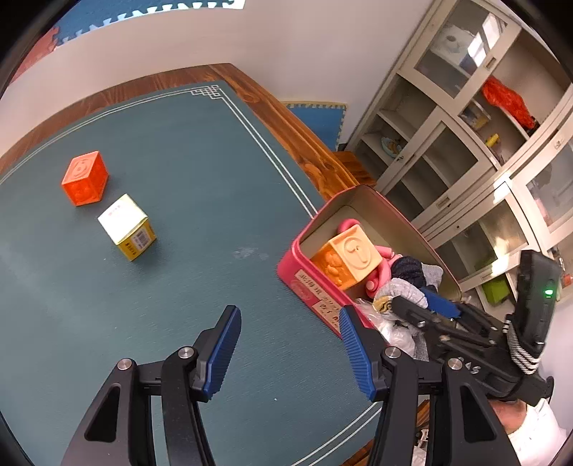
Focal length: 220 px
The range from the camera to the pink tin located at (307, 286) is 22.7 cm.
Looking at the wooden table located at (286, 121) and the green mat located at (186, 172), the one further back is the wooden table.
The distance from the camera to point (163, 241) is 23.4 cm.
